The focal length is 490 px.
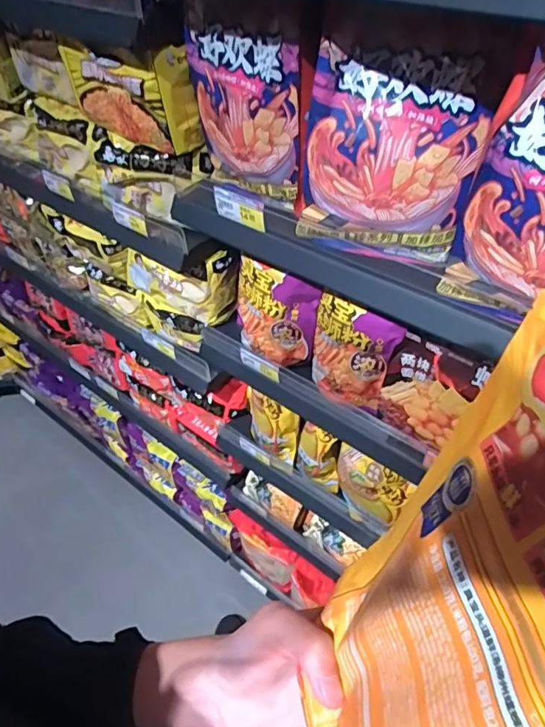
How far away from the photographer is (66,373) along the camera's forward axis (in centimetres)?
160.6

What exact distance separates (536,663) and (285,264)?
54.4cm

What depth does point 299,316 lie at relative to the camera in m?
0.705

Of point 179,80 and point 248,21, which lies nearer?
point 248,21

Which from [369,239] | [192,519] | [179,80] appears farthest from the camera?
[192,519]

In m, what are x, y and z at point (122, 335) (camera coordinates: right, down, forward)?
(-0.345, -0.064, 1.135)

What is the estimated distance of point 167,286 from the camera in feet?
2.817

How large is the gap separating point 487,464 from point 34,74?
0.930 m

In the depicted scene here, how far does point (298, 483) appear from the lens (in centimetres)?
97.9

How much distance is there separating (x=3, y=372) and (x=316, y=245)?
1.852 meters

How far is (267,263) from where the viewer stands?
0.662m

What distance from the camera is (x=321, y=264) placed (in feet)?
1.955

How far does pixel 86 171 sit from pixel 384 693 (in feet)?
2.814

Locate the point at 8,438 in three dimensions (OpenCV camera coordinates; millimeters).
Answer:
(-1083, 306, 2028)

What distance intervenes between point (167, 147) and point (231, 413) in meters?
0.573

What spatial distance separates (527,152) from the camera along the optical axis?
0.370 metres

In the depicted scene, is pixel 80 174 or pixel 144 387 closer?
pixel 80 174

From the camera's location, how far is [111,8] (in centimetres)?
55.8

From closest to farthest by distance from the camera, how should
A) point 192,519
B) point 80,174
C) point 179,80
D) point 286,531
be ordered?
point 179,80
point 80,174
point 286,531
point 192,519

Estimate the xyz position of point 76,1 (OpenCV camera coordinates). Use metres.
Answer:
(-0.231, -0.426, 0.582)

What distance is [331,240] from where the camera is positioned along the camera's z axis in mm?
563

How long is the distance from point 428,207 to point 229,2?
0.284 meters

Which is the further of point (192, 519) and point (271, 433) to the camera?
point (192, 519)
